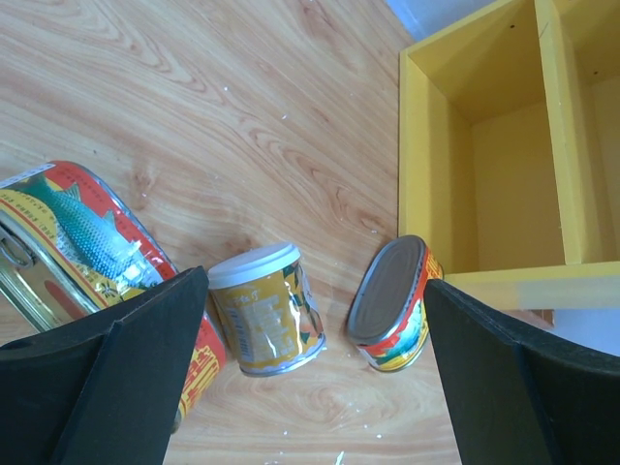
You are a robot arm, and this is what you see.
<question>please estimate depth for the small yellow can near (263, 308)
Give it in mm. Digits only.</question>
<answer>236</answer>
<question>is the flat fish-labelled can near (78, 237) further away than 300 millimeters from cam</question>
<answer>nope</answer>
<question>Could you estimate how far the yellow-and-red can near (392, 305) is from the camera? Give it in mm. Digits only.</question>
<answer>354</answer>
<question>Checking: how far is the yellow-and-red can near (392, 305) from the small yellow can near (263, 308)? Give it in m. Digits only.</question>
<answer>0.158</answer>
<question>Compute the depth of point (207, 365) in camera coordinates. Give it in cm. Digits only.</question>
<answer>19.7</answer>
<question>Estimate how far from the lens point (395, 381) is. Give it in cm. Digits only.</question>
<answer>42.8</answer>
